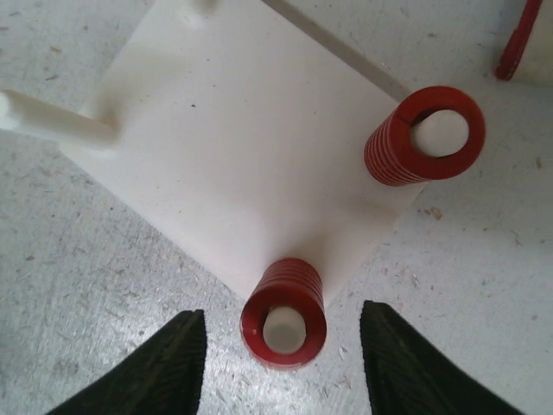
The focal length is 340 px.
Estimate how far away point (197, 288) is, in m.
0.182
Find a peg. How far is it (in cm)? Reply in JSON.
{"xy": [283, 332], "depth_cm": 10.6}
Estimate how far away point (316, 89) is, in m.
0.161
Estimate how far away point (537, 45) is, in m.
0.151
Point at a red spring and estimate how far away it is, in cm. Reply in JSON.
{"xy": [285, 281], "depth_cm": 11.6}
